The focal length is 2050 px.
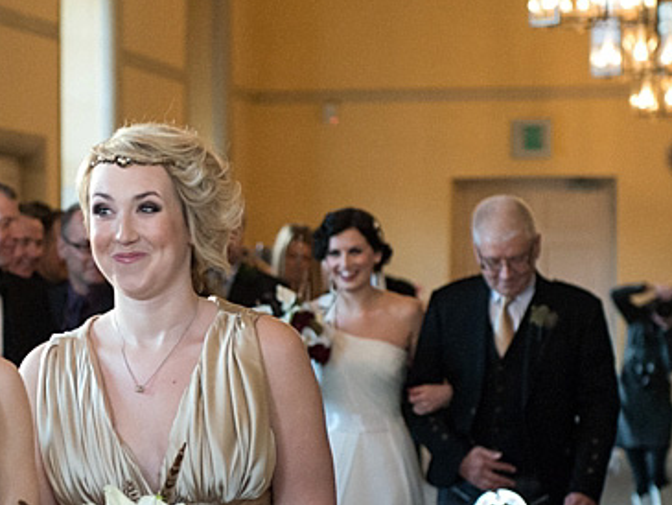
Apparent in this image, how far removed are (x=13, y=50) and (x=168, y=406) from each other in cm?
964

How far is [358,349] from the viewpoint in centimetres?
717

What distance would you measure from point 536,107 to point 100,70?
5.84 meters

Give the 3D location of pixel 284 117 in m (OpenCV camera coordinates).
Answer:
(-0.51, -1.32, 20.10)

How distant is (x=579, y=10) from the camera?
11.3 m

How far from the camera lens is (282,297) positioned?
7.04 metres

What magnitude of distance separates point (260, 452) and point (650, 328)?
10.6 m

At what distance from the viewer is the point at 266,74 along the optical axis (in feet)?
65.8

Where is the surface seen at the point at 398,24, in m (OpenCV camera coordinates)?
(0.60, -2.19, 19.99)

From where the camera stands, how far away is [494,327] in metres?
6.84

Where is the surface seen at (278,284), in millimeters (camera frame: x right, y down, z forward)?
(-241, 136, 8661)

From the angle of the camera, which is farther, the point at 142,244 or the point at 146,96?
the point at 146,96

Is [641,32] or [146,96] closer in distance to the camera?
[641,32]

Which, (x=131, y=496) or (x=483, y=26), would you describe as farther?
(x=483, y=26)

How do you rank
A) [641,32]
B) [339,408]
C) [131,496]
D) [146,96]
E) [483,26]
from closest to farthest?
1. [131,496]
2. [339,408]
3. [641,32]
4. [146,96]
5. [483,26]

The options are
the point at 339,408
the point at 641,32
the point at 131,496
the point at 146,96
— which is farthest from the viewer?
the point at 146,96

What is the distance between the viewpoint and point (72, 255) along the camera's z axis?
8.59 metres

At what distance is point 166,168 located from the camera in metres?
4.03

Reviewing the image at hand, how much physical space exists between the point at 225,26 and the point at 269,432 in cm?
1509

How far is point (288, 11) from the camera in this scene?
20021 millimetres

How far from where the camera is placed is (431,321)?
691cm

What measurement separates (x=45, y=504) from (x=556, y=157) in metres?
16.3

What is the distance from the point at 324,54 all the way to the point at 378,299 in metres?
12.9
